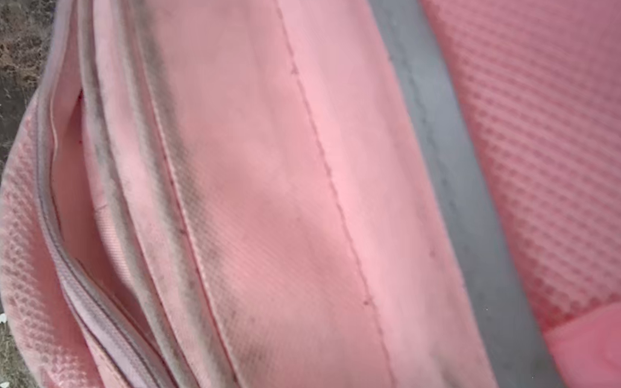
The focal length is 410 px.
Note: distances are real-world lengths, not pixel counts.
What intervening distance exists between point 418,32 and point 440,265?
3.7 cm

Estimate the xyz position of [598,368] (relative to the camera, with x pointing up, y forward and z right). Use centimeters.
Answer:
(-2.7, 7.0, 4.5)

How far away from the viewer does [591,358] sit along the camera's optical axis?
0.070 metres

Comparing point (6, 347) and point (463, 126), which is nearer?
point (463, 126)

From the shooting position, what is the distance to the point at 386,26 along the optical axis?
78 mm

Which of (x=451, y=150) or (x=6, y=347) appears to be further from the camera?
(x=6, y=347)

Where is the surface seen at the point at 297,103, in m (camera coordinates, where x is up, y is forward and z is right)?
(0.016, 0.083, -0.003)

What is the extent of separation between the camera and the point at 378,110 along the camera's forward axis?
0.251ft

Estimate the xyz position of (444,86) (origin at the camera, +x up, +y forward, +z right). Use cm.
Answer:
(1.6, 7.5, 2.1)

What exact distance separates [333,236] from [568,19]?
0.048 meters

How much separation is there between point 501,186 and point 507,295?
1.7cm

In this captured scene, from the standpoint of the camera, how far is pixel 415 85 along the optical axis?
0.075 meters

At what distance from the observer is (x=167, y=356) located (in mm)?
88

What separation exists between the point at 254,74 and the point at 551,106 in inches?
2.02

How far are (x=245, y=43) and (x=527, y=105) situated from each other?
0.051 m

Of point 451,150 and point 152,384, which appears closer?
point 451,150

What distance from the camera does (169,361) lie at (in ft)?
0.289

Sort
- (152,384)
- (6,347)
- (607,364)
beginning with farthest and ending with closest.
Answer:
(6,347), (152,384), (607,364)

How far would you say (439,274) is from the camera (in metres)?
0.073

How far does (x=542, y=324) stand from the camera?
71 millimetres

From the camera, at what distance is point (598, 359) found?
70 mm

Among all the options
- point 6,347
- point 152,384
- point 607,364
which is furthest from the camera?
point 6,347
